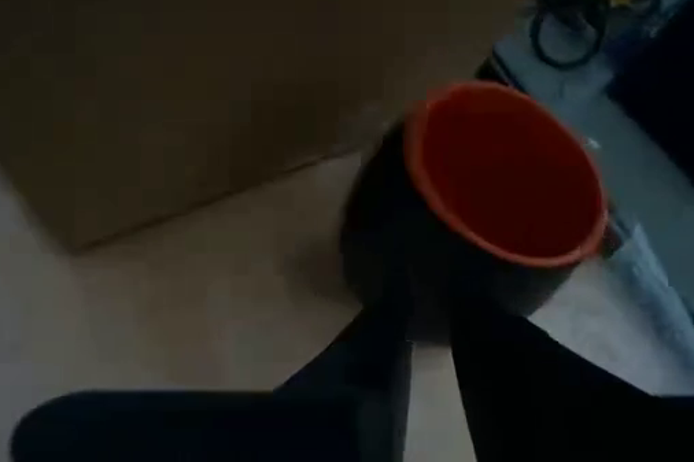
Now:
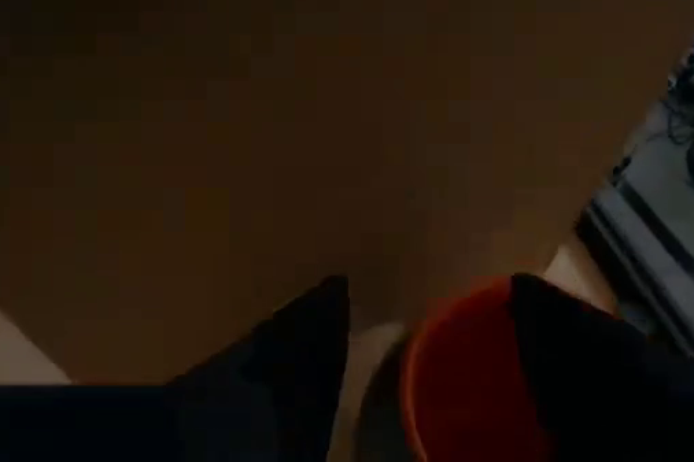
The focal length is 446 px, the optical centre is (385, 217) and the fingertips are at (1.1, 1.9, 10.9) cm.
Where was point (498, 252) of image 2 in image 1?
[426, 78]
